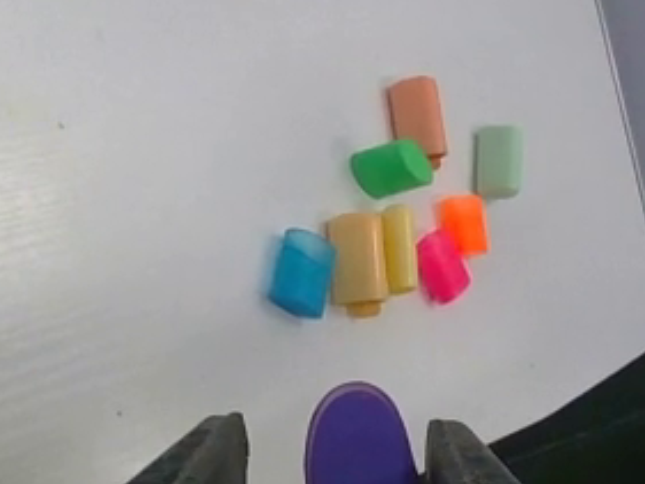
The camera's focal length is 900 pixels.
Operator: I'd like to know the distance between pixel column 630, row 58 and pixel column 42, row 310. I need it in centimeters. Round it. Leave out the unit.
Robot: 58
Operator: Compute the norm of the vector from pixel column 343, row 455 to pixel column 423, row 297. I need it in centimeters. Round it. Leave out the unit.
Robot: 31
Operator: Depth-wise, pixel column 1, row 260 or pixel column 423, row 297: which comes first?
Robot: pixel column 1, row 260
